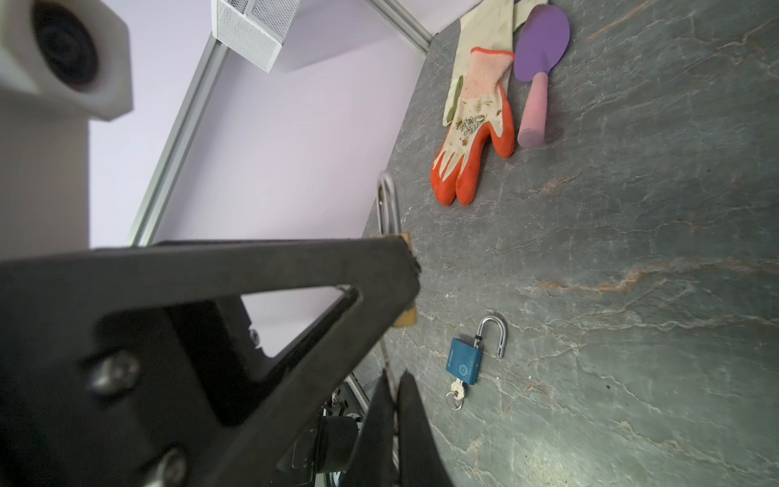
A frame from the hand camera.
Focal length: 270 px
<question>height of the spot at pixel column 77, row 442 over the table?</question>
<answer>27.4 cm.</answer>
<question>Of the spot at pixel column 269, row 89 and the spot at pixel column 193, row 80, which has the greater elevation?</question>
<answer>The spot at pixel column 193, row 80.</answer>
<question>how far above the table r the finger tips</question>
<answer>20.2 cm.</answer>
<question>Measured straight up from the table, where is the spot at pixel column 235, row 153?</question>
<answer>29.4 cm.</answer>
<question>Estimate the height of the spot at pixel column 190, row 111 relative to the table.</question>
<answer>38.2 cm.</answer>
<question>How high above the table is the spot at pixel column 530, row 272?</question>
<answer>0.0 cm.</answer>
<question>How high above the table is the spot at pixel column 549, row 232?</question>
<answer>0.0 cm.</answer>
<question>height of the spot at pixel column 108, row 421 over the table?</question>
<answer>27.1 cm.</answer>
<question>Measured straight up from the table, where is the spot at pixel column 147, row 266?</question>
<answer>27.5 cm.</answer>
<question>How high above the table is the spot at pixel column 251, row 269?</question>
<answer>25.7 cm.</answer>
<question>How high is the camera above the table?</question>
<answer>26.5 cm.</answer>
